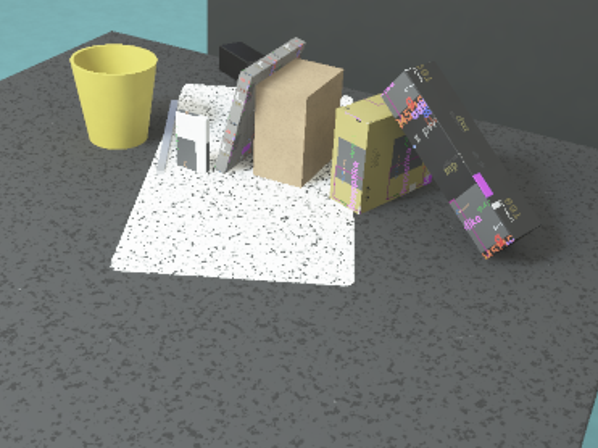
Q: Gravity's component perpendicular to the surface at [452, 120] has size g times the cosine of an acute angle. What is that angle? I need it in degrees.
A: approx. 37 degrees
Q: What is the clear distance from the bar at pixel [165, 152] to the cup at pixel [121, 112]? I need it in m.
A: approx. 0.017 m
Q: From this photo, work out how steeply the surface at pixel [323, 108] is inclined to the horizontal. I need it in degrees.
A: approx. 90 degrees
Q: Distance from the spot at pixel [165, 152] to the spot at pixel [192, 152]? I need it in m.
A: approx. 0.047 m
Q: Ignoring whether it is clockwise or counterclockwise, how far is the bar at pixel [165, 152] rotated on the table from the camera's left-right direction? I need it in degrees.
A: approx. 88 degrees
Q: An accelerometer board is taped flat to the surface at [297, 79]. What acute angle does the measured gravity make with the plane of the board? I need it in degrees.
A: approx. 90 degrees
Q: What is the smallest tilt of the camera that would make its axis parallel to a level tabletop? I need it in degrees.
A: approx. 31 degrees
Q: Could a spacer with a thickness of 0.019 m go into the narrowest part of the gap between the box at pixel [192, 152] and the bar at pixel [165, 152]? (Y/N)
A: N
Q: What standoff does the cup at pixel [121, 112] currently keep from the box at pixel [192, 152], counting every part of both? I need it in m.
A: approx. 0.052 m
